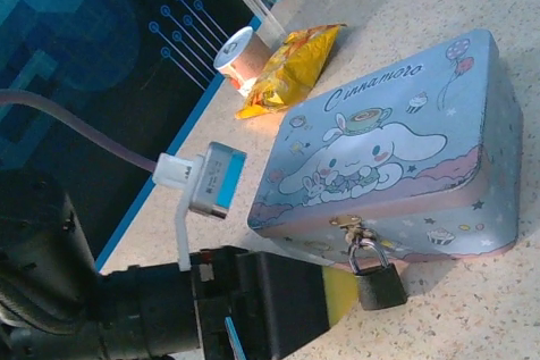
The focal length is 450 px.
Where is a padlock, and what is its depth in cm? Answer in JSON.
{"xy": [380, 283], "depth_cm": 28.7}
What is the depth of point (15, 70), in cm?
65.3
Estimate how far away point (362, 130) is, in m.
0.31
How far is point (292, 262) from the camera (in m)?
0.24
